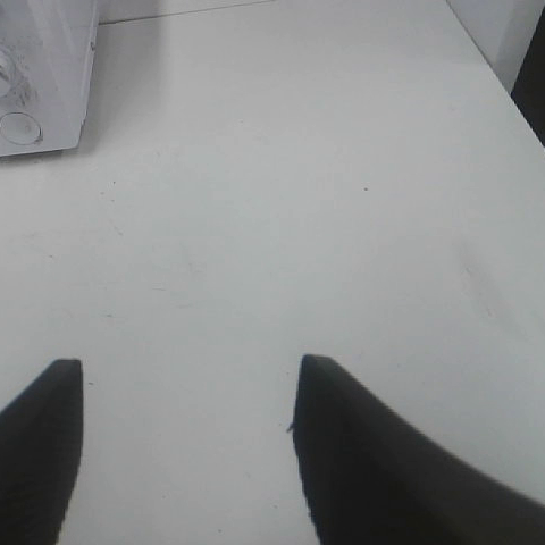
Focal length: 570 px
For alignment with the microwave at (42,57), is a rightward move of the end effector required?
Answer:
no
Tell me whether the hand should shift up or down, as the wrist camera sees it, to point at the microwave at (42,57). Answer in a sentence.
Answer:
For the jaws to point directly at the microwave at (42,57), the camera frame direction is up.
Along the line the hand is pointing, how far ahead of the fingertips does the microwave at (42,57) lie? Answer in a sentence.
Answer:
For the fingertips to be even with the microwave at (42,57), the arm must advance 380 mm.
